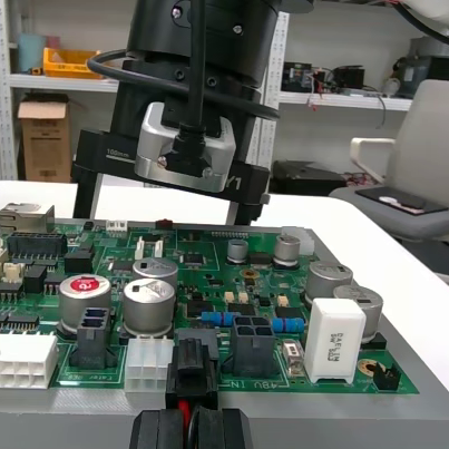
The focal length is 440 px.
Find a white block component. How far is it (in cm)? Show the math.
Position in the image: (334, 334)
Edge pixels: (328, 378), (341, 300)
Size in the image = sqrt((341 - 328)^2 + (378 - 300)^2) = 79 px
True size: about 2.4 cm
Depth = focal length * true size / size in the image = 440 * 2.4 / 79 = 13.4 cm
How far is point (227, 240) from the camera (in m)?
0.263
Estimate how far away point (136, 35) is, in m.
0.258
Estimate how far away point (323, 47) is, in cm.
281.8
